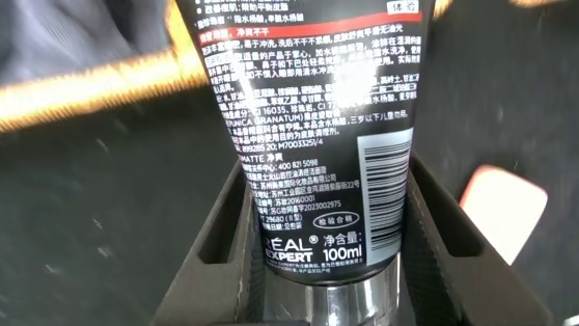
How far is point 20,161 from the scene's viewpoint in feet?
0.68

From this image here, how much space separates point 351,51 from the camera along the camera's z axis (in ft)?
0.24

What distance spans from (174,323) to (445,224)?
0.07 m

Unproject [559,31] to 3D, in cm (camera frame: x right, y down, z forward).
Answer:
(19.2, -9.3, 23.3)

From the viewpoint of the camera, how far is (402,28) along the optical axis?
0.07m

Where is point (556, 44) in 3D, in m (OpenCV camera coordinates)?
(0.191, -0.085, 0.234)

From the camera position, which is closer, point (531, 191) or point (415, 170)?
point (415, 170)

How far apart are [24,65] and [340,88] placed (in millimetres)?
140

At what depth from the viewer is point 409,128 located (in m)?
0.08

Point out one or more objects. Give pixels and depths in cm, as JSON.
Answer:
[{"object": "dark printed tube", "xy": [314, 139], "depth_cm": 7.8}]

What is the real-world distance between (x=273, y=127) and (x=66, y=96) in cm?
11.5

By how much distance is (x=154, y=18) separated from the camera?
0.587ft

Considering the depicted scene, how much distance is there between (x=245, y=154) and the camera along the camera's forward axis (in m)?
0.08

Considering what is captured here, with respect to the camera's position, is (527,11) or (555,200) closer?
(527,11)

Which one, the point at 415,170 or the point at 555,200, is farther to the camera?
the point at 555,200

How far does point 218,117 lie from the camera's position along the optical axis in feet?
0.71

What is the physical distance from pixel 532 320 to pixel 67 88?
0.569 ft

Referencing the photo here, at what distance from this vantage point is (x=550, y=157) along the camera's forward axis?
9.82 inches
